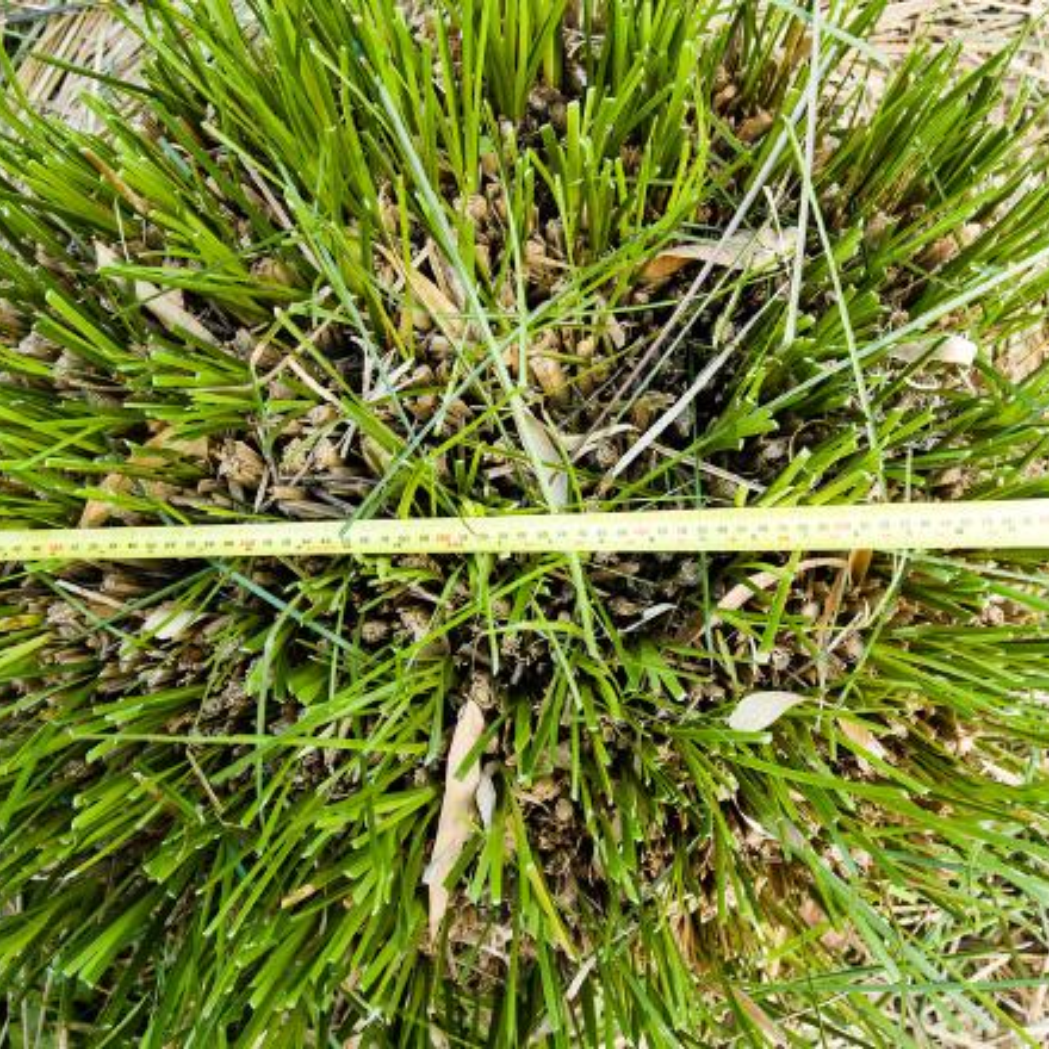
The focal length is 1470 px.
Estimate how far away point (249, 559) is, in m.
0.76
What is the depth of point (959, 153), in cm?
77.7
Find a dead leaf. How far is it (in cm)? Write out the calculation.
Location: (454, 809)
Edges: (432, 940), (473, 702)
Apparent size = √((473 - 432)² + (940 - 702)²) = 242 px
Physical size ≈ 12.2 cm
Distance from the camera = focal length × physical size / apparent size = 1470 × 12.2 / 242 = 74.1 cm
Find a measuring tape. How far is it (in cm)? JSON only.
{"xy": [656, 532], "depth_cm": 72.2}
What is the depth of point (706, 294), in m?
0.77
